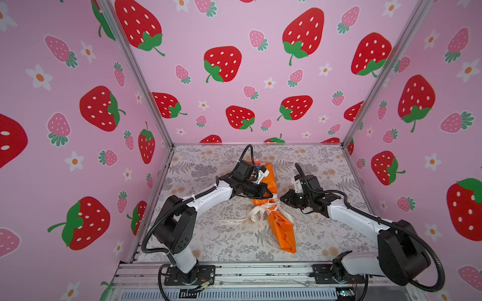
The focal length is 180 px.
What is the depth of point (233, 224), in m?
0.889
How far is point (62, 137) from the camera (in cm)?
54.8
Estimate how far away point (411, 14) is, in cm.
74.4
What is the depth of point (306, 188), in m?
0.709
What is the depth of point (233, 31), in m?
0.789
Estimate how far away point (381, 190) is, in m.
0.935
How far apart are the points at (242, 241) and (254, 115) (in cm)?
70.5
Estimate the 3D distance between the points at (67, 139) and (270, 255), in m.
0.846
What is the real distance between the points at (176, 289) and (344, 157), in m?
1.147
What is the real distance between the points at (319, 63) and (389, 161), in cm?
57.9
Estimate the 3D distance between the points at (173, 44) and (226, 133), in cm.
55.0
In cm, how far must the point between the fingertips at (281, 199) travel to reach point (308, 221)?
18.3
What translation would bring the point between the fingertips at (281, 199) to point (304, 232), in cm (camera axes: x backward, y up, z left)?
0.9, -15.6, -10.7
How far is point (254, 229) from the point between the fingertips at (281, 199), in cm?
19.5
